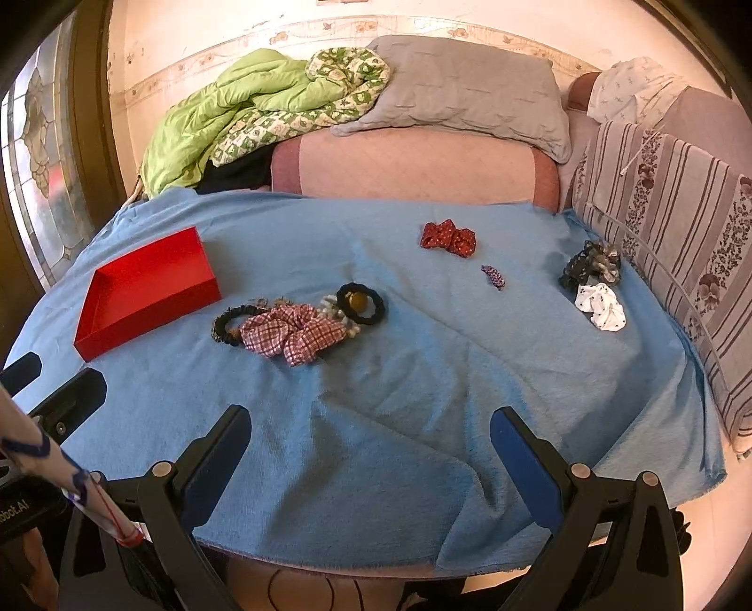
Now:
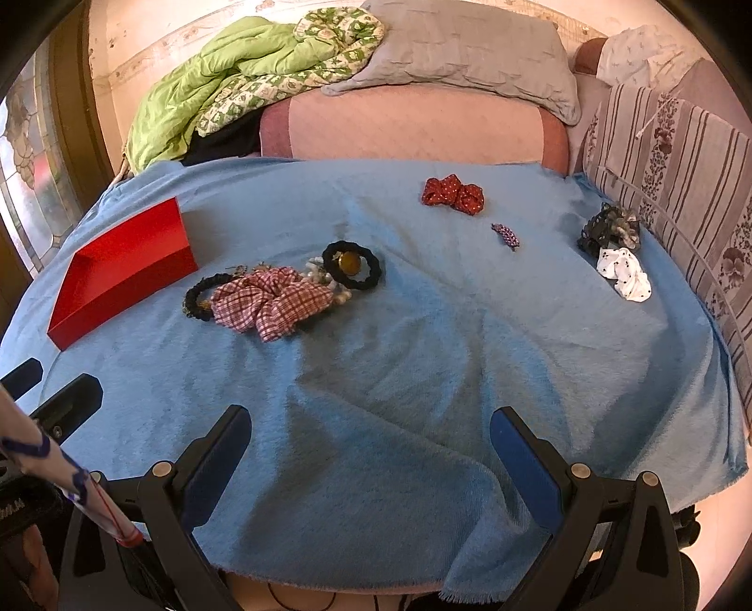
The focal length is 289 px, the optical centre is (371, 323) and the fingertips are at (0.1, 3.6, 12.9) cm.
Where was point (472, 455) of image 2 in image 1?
[457, 456]
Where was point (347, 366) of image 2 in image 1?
[357, 388]
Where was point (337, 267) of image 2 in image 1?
[348, 305]
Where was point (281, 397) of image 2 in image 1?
[305, 411]
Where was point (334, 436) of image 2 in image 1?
[348, 441]
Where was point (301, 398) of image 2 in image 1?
[323, 411]
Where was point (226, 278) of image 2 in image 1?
[251, 309]
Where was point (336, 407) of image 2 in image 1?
[351, 418]
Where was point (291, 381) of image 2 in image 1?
[314, 398]
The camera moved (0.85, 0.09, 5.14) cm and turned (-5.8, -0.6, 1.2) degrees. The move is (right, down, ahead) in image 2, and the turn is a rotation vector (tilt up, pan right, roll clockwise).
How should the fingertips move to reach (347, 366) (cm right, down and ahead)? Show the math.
Same point in image 1: (357, 388)
Lens distortion: small
Without the rotation = (357, 388) rotated by (5.8, 0.6, -1.2) degrees = (361, 358)
Shift in x = 361 − 347 = 14 px
Pixels from centre = 361 − 371 = -10 px
Depth = (focal length × move right − pixels from centre × move ahead) ÷ shift = (289 × 0.85 − (-10) × 5.14) ÷ 14 = (245.65 − (-51.4)) ÷ 14 = 297.05 ÷ 14 = 21.2 cm
Right of the camera = (x − centre x) × depth ÷ focal length = (347 − 371) × 21.2 ÷ 289 = -1.8 cm
Down from the camera = (y − centre y) × depth ÷ focal length = (366 − 323) × 21.2 ÷ 289 = 3.2 cm
From the fingertips = (right, down, depth) − fingertips = (-1.8, 3.2, 21.2) − (0.1, 3.6, 12.9) = (-1.9, -0.4, 8.3) cm
Is that point where the fingertips would close? no
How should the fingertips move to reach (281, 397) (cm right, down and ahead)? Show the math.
Same point in image 1: (305, 411)
Lens distortion: small
Without the rotation = (305, 411) rotated by (5.8, 0.6, -1.2) degrees = (311, 381)
Shift in x = 311 − 281 = 30 px
Pixels from centre = 311 − 371 = -60 px
Depth = (focal length × move right − pixels from centre × move ahead) ÷ shift = (289 × 0.85 − (-60) × 5.14) ÷ 30 = (245.65 − (-308.4)) ÷ 30 = 554.05 ÷ 30 = 18.5 cm
Right of the camera ≈ -6.1 cm
Down from the camera ≈ 5.0 cm
From the fingertips = (right, down, depth) − fingertips = (-6.1, 5.0, 18.5) − (0.1, 3.6, 12.9) = (-6.2, 1.4, 5.6) cm
Is that point where the fingertips would close? no
